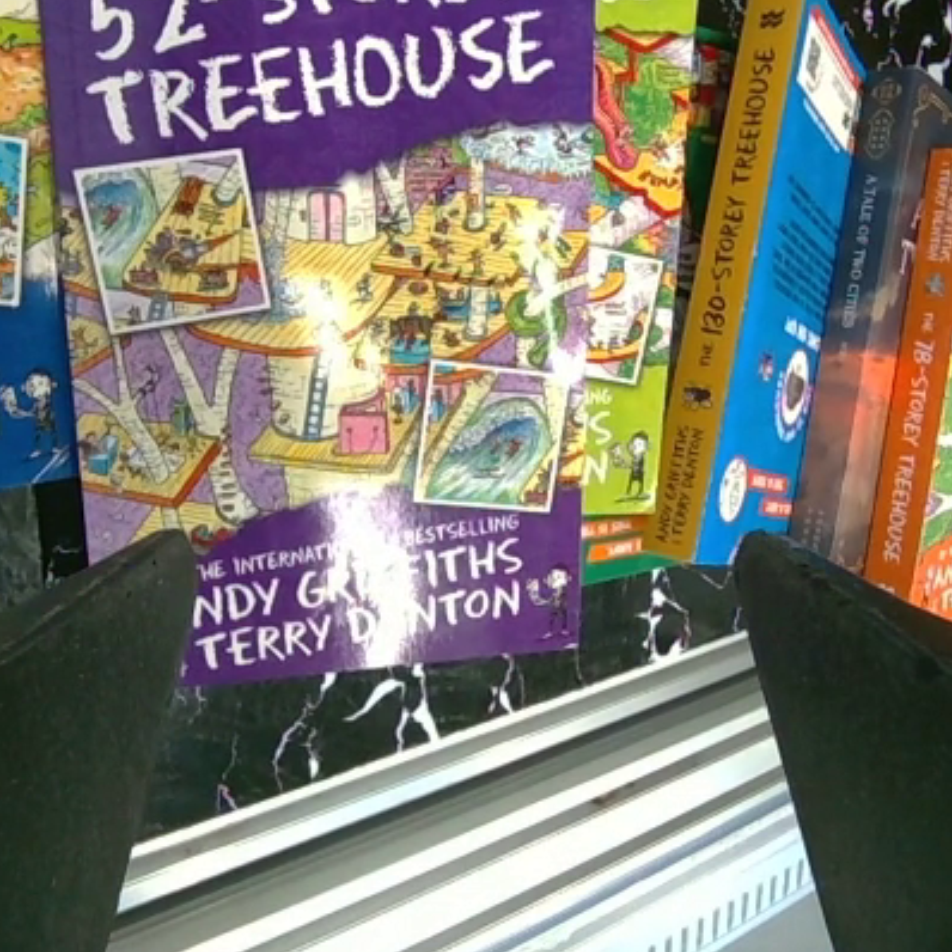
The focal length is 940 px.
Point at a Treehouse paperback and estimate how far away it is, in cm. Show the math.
Pixel: (324, 92)
Edges: (65, 272), (589, 272)
Span in pixels = 589 - 65 = 524 px
True span ≈ 12.9 cm
Depth = focal length · true span / span in pixels = 940 · 12.9 / 524 = 23.1 cm
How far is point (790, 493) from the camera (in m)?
0.372
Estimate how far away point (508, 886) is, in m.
0.376
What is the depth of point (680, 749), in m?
0.424
